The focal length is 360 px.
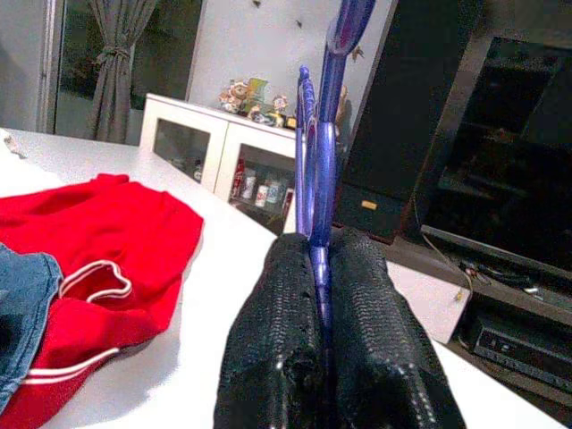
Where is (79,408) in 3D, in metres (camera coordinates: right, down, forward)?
(-0.128, 0.124, 0.223)

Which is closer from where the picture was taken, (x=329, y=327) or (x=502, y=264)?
(x=329, y=327)

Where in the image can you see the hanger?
(318, 161)

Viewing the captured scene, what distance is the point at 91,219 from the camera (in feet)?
1.650

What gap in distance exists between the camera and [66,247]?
1.361 feet

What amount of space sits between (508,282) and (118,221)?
1.084 m

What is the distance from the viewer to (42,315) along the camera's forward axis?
22.9 cm

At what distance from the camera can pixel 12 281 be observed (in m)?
0.247

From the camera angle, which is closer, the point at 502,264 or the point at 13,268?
the point at 13,268

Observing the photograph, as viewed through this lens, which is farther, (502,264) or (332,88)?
(502,264)

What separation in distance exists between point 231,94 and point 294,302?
1.570m

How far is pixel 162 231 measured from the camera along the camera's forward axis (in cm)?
53.4

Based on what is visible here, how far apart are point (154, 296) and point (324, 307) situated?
0.335 m

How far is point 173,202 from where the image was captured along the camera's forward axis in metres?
0.644

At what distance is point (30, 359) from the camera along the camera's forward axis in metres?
0.205

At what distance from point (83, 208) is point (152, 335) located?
1.061 ft

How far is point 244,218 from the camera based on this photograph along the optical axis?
2.524 feet

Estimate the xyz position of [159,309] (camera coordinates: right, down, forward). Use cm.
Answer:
(-12.1, 9.7, 34.8)
